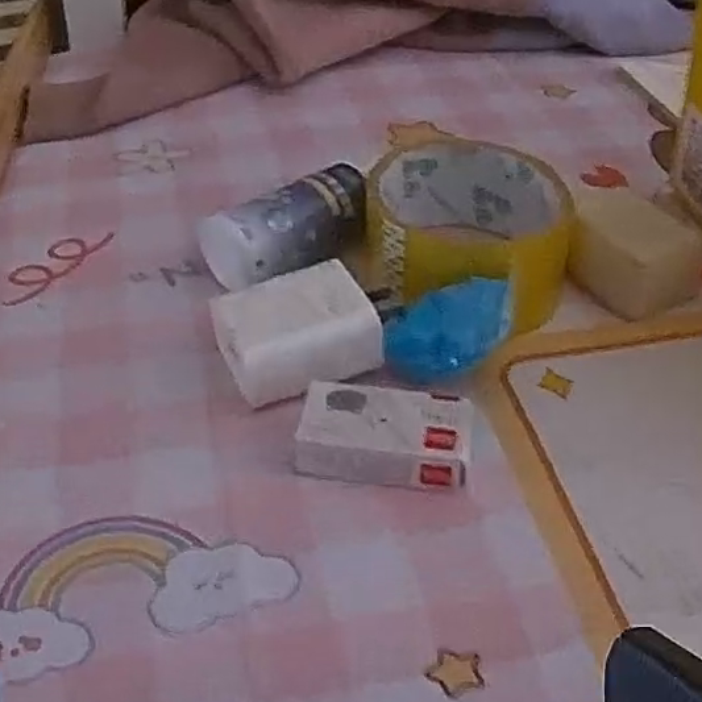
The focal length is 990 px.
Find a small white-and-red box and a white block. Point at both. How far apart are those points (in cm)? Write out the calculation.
Small white-and-red box: at (387, 433), depth: about 31.8 cm
White block: at (295, 332), depth: about 34.3 cm
Difference in the image plane: about 4.6 cm
Depth difference = 34.3 - 31.8 = 2.5 cm
Distance = sqrt(difference in the image plane^2 + depth difference^2) = sqrt(4.6^2 + 2.5^2) = 5.2 cm
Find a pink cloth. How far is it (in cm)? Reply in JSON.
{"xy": [341, 16], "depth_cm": 57.5}
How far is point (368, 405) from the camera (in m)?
0.328
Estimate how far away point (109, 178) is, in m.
0.489
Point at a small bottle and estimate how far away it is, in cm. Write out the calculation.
Location: (282, 227)
Edge pixels: (205, 261), (363, 199)
Apparent size = sqrt((363 - 205)^2 + (261 - 199)^2) = 170 px
True size: about 7.2 cm
Depth = focal length * true size / apparent size = 990 * 7.2 / 170 = 41.9 cm
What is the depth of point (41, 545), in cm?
30.6
